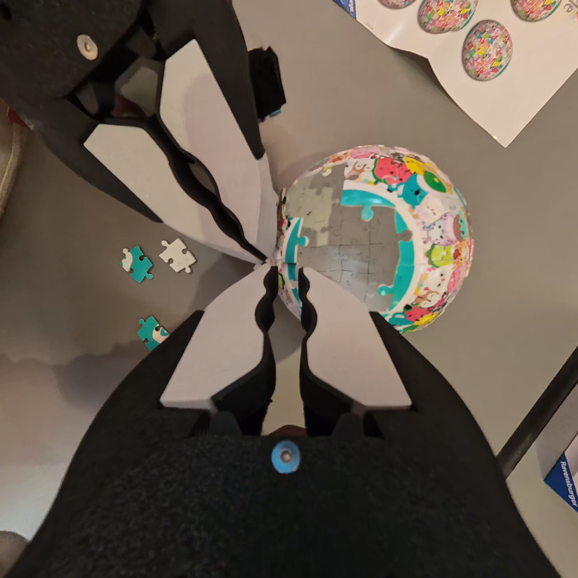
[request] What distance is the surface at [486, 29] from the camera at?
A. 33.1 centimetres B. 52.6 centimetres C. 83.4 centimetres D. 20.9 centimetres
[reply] D
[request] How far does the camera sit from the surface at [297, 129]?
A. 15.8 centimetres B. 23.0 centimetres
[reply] B
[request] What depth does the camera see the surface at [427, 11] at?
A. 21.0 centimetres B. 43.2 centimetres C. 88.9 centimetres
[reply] A
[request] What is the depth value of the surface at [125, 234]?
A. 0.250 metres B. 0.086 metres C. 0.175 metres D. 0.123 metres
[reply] A
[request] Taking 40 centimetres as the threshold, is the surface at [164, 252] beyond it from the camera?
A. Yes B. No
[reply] B
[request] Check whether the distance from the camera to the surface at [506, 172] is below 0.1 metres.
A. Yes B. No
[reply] B
